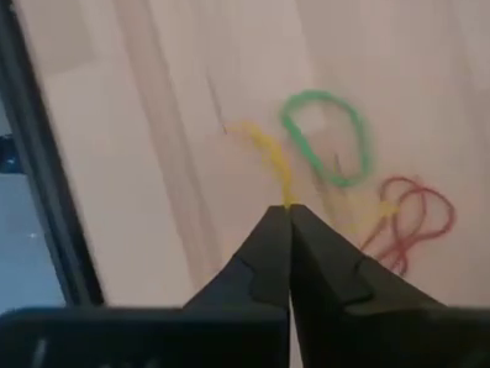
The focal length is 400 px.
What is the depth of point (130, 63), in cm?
27.2
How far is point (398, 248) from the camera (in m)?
0.265
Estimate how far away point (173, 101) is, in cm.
27.1
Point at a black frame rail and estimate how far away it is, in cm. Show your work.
Pixel: (32, 148)
Edges: (10, 125), (46, 113)
Span in pixels = sqrt((46 - 10)^2 + (125 - 113)^2) = 38 px
Real span: about 2.5 cm
Distance = focal length * real span / span in pixels = 400 * 2.5 / 38 = 26.3 cm
